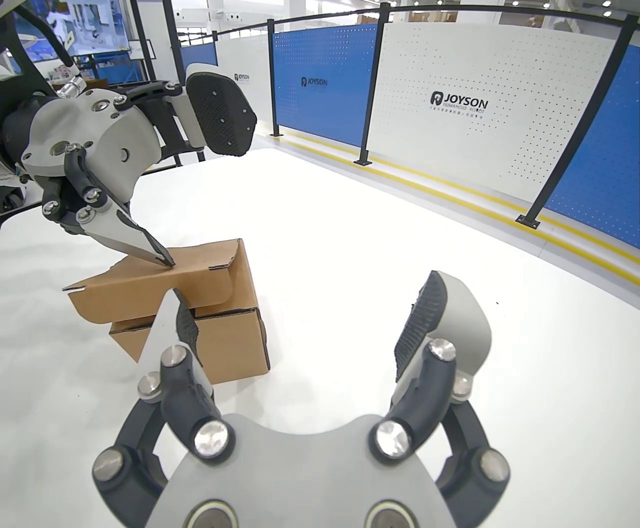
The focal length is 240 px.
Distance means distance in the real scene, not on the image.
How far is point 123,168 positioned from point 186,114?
59 millimetres

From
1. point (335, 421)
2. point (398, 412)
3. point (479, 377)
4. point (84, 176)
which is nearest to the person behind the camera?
point (398, 412)

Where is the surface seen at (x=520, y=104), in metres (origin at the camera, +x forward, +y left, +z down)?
(1.343, -1.279, -0.992)

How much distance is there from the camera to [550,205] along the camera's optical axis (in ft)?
4.765

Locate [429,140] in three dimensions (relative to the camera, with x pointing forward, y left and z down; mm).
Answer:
(1882, -958, -1012)

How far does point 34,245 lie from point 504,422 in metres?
0.587

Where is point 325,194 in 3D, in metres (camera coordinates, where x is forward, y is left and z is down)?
(0.447, -0.027, -0.132)

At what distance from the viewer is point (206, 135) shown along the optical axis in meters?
0.186

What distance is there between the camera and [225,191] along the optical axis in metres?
0.459

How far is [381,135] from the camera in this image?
2150mm

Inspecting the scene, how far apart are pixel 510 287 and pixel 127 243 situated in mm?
359

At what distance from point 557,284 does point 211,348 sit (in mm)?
372

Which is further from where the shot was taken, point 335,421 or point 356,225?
point 356,225

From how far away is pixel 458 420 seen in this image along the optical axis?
6.9 cm

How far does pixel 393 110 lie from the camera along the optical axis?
1.961m

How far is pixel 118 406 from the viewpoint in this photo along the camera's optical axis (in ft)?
0.590

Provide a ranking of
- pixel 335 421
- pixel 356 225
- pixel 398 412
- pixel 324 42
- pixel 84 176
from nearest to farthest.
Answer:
pixel 398 412
pixel 84 176
pixel 335 421
pixel 356 225
pixel 324 42

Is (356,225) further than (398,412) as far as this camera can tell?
Yes

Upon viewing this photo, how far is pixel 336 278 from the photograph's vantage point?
280mm

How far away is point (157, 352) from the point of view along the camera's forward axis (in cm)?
8.5

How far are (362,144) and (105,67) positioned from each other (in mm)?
3515

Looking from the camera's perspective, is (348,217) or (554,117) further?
(554,117)

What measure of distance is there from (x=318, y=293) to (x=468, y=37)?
6.851 feet
